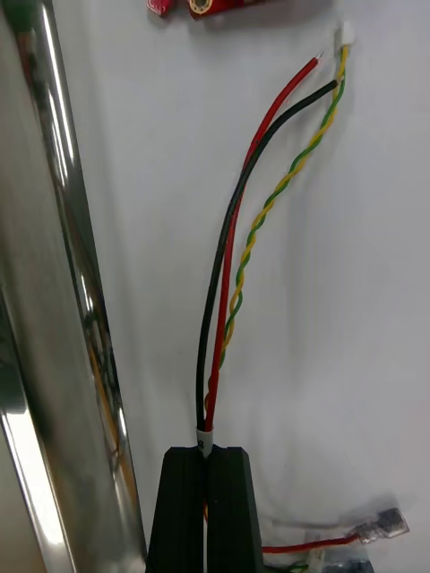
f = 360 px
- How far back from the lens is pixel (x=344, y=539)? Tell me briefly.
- The camera is separated from pixel (x=344, y=539) by 0.13m.
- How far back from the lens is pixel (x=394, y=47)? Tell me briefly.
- The camera is separated from pixel (x=394, y=47) by 0.09m.
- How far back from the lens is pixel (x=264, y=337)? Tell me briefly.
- The camera is separated from pixel (x=264, y=337) by 0.11m.
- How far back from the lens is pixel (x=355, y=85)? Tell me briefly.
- The camera is separated from pixel (x=355, y=85) by 0.09m.
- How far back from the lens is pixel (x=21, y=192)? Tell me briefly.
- The camera is separated from pixel (x=21, y=192) by 0.09m.
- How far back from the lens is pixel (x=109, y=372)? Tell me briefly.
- The camera is separated from pixel (x=109, y=372) by 0.12m.
